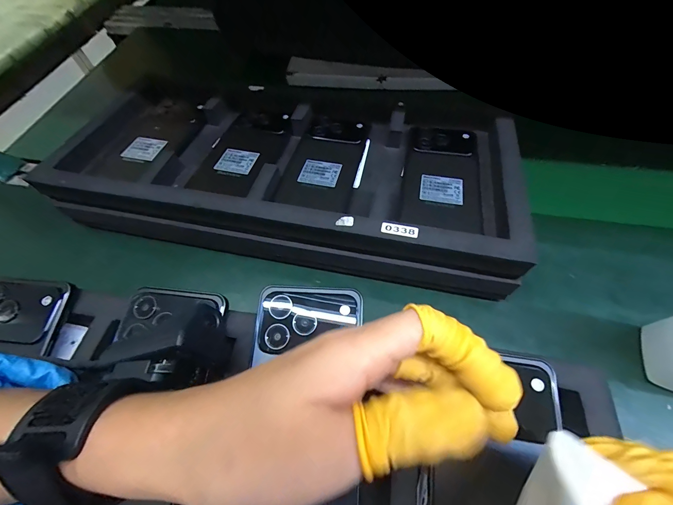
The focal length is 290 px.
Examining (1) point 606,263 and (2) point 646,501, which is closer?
(2) point 646,501

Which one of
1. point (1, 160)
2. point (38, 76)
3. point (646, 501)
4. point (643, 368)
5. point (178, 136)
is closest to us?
point (646, 501)

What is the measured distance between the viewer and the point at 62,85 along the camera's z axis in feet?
2.009

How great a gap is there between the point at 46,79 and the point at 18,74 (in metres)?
0.077

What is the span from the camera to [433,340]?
0.118m

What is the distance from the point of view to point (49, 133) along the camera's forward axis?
494 mm

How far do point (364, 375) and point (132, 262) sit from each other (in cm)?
36.0

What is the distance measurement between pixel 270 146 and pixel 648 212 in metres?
0.454

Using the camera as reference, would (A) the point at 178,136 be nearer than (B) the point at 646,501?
No

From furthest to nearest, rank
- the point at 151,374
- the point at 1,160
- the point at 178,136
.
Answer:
1. the point at 1,160
2. the point at 178,136
3. the point at 151,374

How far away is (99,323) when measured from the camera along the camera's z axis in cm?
22.9

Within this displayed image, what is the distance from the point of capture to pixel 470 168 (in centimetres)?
30.8

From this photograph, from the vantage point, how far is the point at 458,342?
0.384 ft

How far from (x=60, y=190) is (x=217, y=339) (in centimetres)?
28.0

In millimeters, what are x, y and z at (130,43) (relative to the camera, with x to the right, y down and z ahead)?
(-419, -426, 599)

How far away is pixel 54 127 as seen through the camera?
0.501 m

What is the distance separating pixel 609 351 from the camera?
10.24 inches

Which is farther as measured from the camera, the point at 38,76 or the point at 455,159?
the point at 38,76

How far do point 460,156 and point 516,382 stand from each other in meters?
0.265

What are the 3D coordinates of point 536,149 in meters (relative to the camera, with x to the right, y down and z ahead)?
(0.250, -0.128, 0.368)

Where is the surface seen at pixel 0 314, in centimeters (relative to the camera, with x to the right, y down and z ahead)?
(-25.7, 4.7, 22.5)

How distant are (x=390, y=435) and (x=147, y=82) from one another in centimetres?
50.2

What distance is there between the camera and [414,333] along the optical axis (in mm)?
116
